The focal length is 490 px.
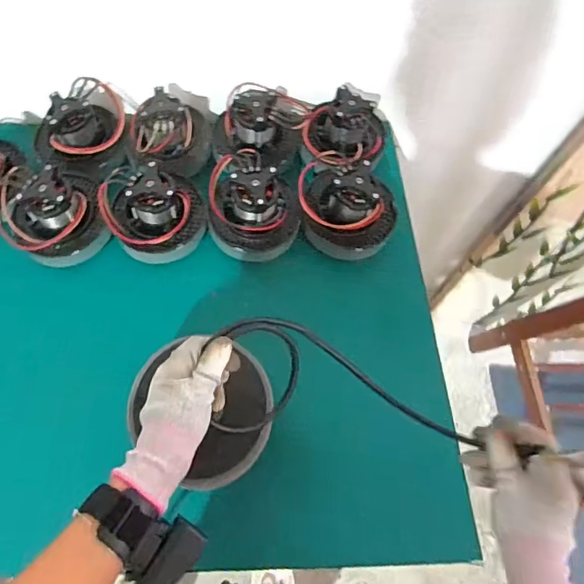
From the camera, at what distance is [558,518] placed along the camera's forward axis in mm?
427

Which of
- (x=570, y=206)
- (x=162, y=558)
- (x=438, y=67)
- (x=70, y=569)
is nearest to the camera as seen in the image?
(x=70, y=569)

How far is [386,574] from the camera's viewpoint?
1268mm

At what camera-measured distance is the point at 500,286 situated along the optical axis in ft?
4.306

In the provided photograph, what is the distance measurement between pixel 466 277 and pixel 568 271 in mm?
226

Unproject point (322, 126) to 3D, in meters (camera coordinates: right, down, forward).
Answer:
(0.043, -0.251, 0.703)

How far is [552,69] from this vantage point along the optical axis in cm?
78.0

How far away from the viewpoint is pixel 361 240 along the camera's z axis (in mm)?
702

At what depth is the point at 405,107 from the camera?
2.563 ft

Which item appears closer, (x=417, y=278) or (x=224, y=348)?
(x=224, y=348)

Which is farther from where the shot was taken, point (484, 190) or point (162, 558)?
point (484, 190)

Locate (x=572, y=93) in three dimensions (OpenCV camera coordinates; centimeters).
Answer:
(45.3, -33.0, 79.5)

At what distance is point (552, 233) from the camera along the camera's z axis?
3.496ft

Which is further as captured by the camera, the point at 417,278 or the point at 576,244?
the point at 576,244

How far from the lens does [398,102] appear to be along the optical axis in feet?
2.526

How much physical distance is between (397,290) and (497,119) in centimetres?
36.4

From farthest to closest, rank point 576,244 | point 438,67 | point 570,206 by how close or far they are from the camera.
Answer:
point 576,244, point 570,206, point 438,67

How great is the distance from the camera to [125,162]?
688 mm

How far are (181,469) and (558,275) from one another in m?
1.102

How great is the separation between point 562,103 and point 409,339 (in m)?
0.501

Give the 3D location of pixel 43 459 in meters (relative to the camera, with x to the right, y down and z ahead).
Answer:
(-0.573, 0.370, 1.136)

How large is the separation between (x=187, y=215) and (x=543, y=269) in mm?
921

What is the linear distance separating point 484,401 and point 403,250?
93.4 centimetres
